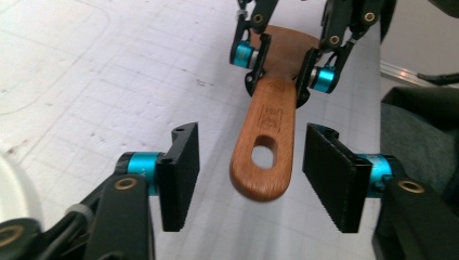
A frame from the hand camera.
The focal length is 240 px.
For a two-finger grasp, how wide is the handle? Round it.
2 centimetres
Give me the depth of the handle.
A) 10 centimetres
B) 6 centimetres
A
